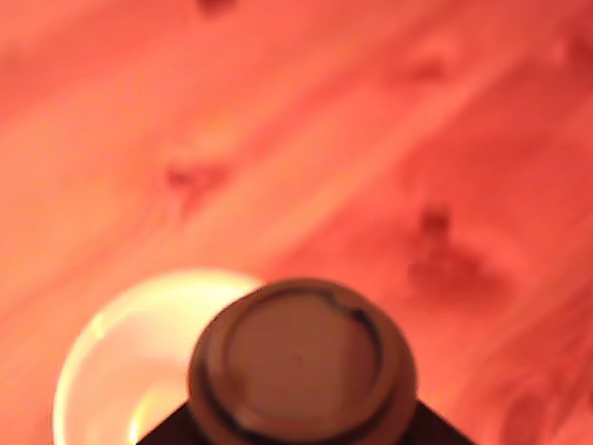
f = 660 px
In the comparison between the dark coffee capsule @ x=303, y=380 and the surface at x=519, y=21, the closer to the camera is the dark coffee capsule @ x=303, y=380.
In the comparison between the surface at x=580, y=229 and the surface at x=460, y=400, the closer to the camera is the surface at x=460, y=400.
In the comparison between the surface at x=565, y=50 and the surface at x=279, y=91, the closer to the camera is the surface at x=279, y=91.
